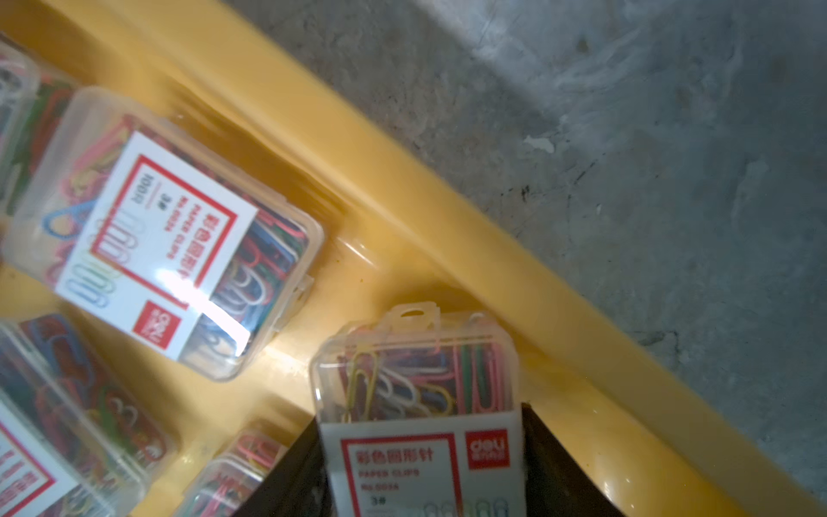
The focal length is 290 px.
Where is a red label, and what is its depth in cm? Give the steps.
Location: (486, 444)
Opposite edges: (467, 451), (508, 447)
Apparent size = √((508 - 467)² + (451 - 447)²) = 41 px
Actual size ≈ 1.0 cm
Distance from the camera = focal length × actual size / apparent size = 290 × 1.0 / 41 = 7.1 cm
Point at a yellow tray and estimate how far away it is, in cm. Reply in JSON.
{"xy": [383, 239], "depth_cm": 10.1}
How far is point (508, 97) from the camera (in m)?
0.104
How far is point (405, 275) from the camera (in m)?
0.104
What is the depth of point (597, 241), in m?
0.113
